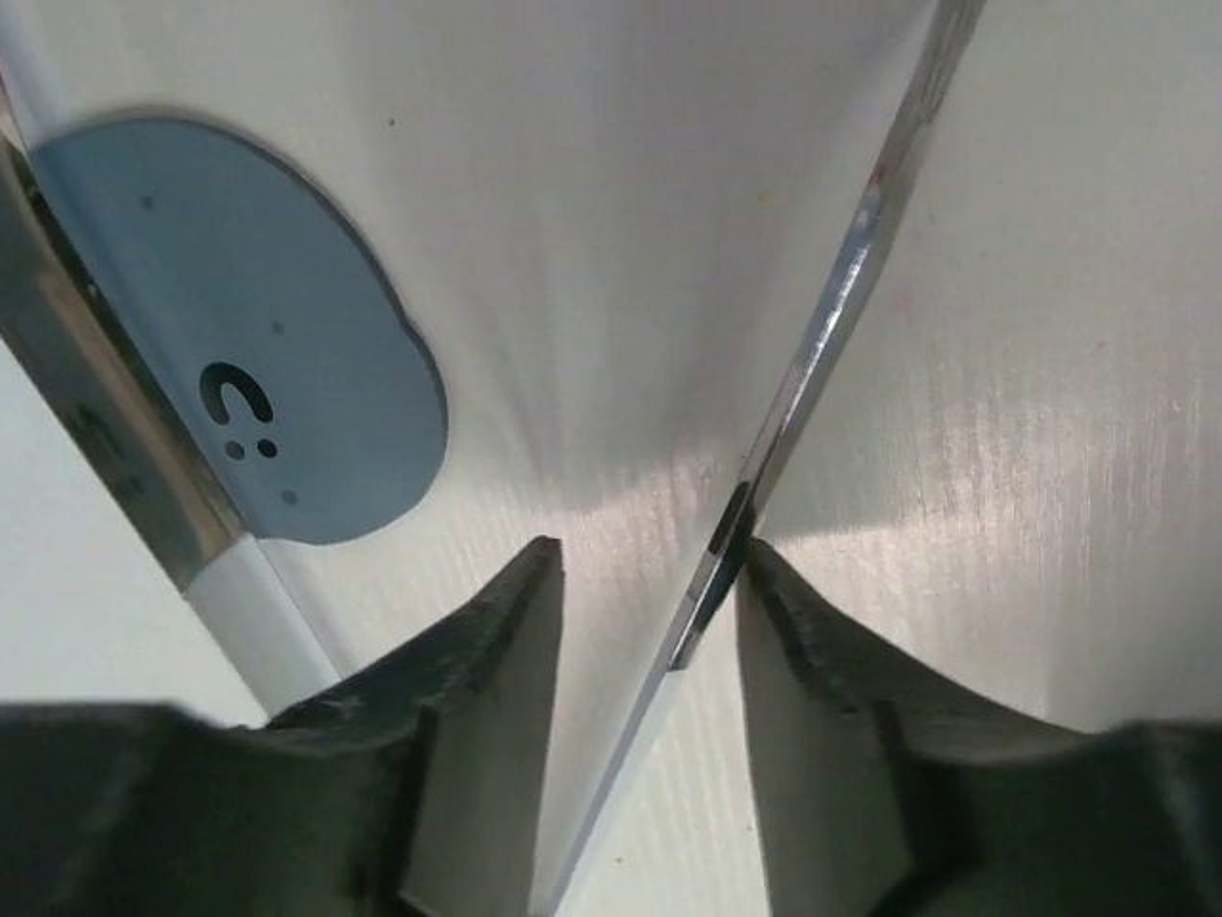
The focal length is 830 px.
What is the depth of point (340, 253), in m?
0.141
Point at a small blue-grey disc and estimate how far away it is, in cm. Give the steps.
Location: (262, 365)
Opposite edges: (139, 118), (390, 520)
Apparent size = √((390 − 139)² + (520 − 118)²) = 474 px
Real size ≈ 8.2 cm
Distance from the camera = focal length × real size / apparent size = 830 × 8.2 / 474 = 14.4 cm
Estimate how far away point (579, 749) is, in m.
0.191
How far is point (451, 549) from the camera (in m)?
0.169
